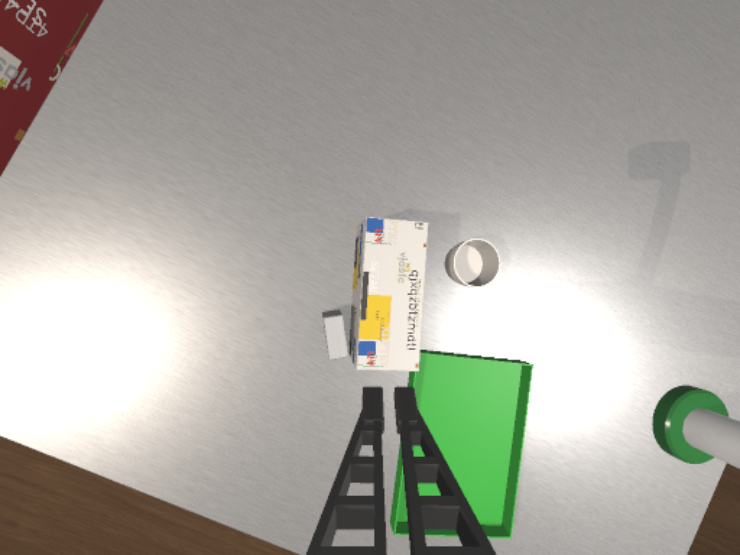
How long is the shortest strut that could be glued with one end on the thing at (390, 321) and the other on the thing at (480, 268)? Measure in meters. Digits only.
0.040

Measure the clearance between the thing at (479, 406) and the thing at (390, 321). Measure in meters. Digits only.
0.013

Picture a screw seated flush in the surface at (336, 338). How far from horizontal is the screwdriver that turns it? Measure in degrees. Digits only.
90

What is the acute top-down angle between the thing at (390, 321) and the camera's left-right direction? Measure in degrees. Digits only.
86

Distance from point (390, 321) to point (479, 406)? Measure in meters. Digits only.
0.175

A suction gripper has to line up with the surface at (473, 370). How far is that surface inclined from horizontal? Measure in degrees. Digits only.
0

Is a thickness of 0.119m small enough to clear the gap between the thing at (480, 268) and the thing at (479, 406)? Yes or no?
no

